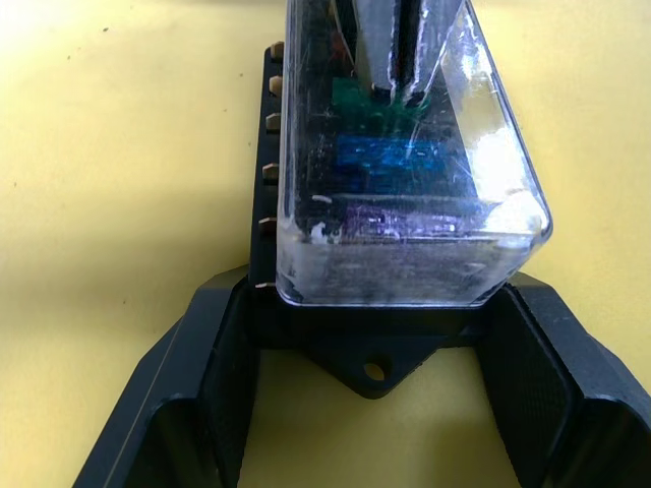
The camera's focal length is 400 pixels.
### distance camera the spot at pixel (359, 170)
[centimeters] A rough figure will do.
It's about 6 cm away.

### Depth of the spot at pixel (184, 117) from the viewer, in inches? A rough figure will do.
The depth is 5 in.

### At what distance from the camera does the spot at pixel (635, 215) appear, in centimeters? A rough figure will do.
11 cm.

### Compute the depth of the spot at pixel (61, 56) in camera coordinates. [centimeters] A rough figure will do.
About 14 cm.

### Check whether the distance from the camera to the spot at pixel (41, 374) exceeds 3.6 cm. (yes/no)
Yes.

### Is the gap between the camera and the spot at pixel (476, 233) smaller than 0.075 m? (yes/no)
Yes.

